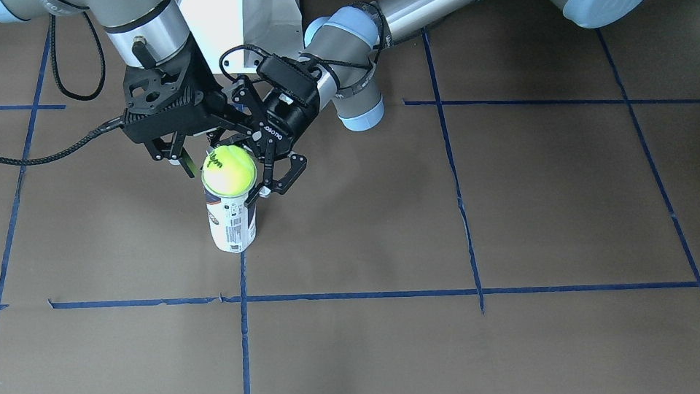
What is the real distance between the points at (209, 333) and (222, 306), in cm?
5.0
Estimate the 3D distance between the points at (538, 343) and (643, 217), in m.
0.345
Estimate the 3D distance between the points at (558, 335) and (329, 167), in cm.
48.6
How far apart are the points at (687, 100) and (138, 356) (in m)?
1.212
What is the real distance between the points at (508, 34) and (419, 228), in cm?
54.4
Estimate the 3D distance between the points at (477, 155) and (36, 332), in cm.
84.7
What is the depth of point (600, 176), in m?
0.967
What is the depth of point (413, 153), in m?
0.970
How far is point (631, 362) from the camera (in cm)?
81.6
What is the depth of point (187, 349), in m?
0.800
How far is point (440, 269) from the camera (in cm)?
87.3
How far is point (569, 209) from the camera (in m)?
0.931
